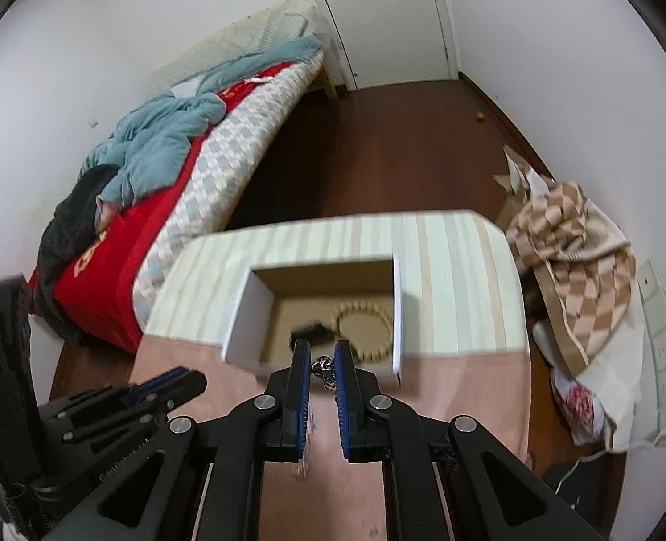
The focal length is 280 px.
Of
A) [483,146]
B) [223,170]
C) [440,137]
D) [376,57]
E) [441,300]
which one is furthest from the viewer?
[376,57]

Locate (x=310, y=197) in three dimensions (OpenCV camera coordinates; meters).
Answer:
(-0.101, -0.331, 1.216)

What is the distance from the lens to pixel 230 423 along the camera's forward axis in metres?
0.062

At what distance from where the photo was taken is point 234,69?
4.695ft

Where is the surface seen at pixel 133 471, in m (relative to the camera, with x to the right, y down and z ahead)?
(-0.045, 0.046, 0.037)

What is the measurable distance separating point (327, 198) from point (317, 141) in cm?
57.8

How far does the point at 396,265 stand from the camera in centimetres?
27.1

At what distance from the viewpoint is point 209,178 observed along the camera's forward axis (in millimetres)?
640

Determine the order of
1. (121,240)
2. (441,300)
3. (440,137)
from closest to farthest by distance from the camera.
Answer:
(441,300) → (121,240) → (440,137)

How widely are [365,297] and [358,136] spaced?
53.41 inches

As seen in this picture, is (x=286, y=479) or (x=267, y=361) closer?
(x=286, y=479)

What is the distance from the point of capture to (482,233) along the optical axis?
0.331m

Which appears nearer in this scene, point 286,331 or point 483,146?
point 286,331

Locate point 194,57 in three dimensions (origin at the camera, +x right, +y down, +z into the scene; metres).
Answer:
(-1.126, -1.791, 1.546)

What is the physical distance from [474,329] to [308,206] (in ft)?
3.305

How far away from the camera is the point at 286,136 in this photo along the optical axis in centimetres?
168.4

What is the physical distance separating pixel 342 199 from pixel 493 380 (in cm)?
101.0

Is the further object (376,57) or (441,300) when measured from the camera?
(376,57)

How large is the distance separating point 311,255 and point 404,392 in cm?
23.4

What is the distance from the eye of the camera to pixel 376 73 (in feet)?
5.857

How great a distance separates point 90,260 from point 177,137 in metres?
0.461

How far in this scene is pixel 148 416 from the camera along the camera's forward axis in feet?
0.342

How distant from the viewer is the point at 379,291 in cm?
33.3
